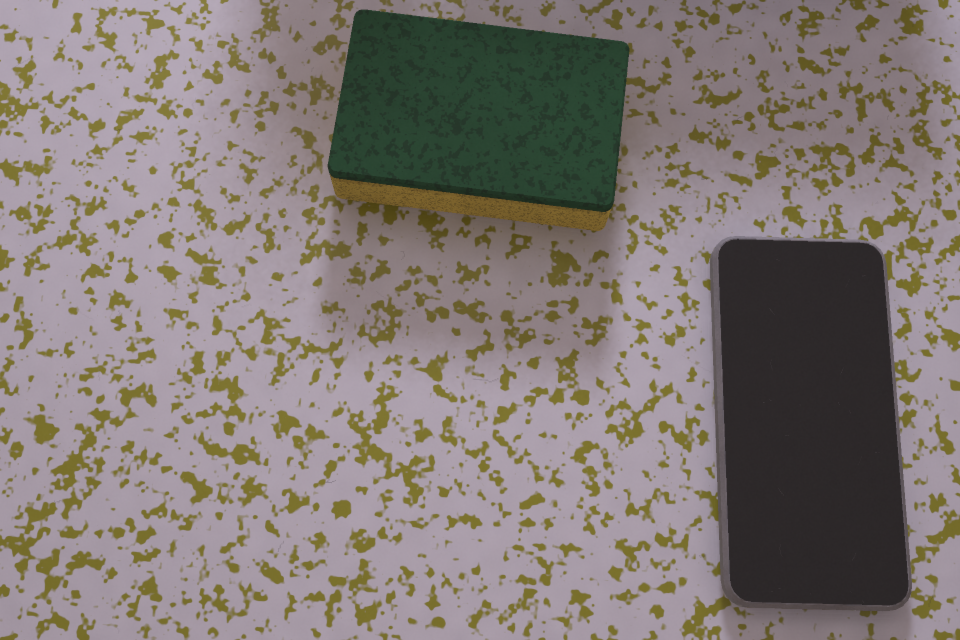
<question>Measure point (227, 89) to the phone seen at (807, 426), straight line. [cm]</question>
<answer>approx 27.7 centimetres</answer>
<question>Tell me how far it is between point (721, 567) and point (795, 495). [cm]</question>
<answer>That's roughly 4.0 centimetres.</answer>
<question>Determine whether the sponge seen at (479, 120) is located at a distance greater than 29 centimetres from the camera. (yes/no)</question>
<answer>yes</answer>
<question>What's the distance to point (795, 495) from the camera position (cm)?</question>
<answer>Maybe 42.2 centimetres.</answer>
<question>what is distance of point (638, 580) to the camera
[cm]</question>
<answer>Approximately 42.0 centimetres.</answer>
